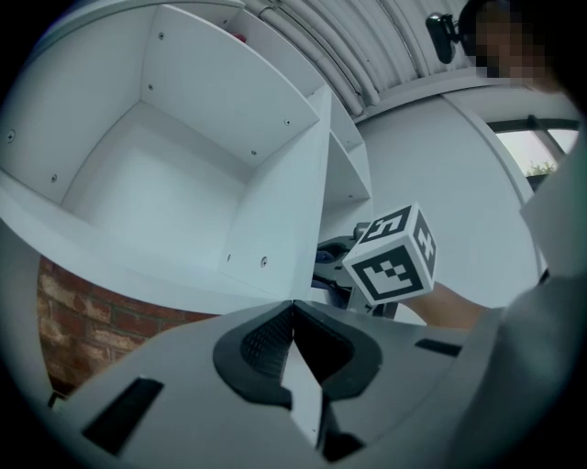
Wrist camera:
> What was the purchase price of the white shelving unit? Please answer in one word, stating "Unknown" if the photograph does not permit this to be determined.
Unknown
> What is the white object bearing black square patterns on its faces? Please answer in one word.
Cube
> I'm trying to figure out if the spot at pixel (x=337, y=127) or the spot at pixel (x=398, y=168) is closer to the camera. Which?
the spot at pixel (x=337, y=127)
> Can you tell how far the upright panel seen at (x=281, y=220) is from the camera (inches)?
about 7.1in
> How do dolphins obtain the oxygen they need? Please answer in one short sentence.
Dolphins breathe air at the surface through a blowhole.
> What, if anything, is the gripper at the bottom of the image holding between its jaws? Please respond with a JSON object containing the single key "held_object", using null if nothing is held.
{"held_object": null}
